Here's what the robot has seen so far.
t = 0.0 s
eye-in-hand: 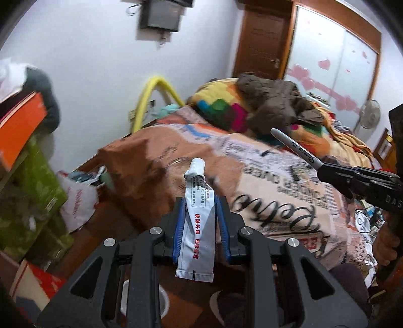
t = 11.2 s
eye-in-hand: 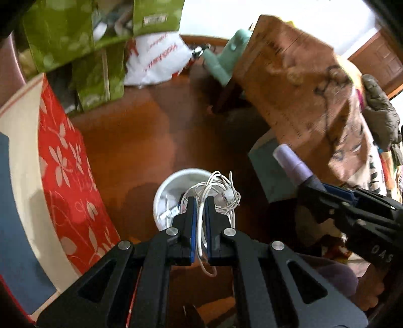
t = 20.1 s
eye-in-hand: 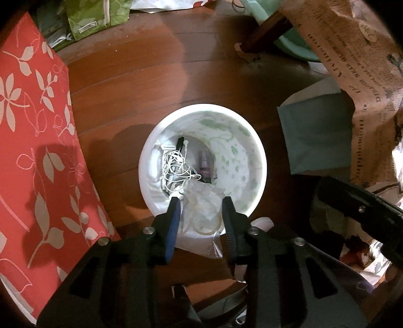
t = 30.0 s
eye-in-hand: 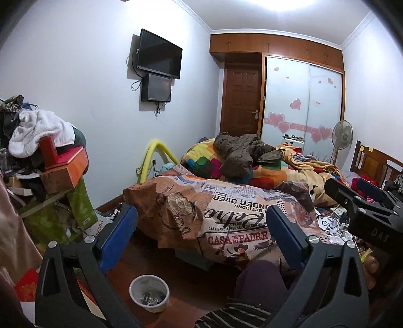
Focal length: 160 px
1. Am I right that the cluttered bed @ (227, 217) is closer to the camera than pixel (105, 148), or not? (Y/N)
Y
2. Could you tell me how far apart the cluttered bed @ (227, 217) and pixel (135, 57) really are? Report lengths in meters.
About 1.471m
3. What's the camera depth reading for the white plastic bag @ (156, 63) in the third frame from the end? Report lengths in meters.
About 0.521m
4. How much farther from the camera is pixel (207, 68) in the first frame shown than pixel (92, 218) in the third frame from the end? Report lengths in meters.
1.658m
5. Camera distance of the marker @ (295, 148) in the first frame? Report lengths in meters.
About 0.157m
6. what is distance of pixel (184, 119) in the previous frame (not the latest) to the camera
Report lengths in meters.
About 0.220m
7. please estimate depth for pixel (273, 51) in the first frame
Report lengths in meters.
About 2.019m
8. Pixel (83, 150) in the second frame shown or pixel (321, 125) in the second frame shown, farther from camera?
Pixel (83, 150) in the second frame shown
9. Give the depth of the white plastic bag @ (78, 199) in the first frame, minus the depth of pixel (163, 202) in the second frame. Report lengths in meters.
0.135m
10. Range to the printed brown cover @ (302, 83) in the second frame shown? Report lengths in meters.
About 0.266m
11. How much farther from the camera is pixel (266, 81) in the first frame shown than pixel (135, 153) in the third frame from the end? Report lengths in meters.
0.203m
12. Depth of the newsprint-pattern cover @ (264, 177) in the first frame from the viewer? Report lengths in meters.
About 0.450m
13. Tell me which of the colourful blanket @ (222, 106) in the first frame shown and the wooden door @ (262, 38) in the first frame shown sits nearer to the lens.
The colourful blanket
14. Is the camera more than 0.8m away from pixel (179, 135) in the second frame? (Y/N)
N
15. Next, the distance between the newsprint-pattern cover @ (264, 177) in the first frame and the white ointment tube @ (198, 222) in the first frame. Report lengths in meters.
About 0.397m
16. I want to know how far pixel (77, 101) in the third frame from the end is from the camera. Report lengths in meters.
About 0.406m
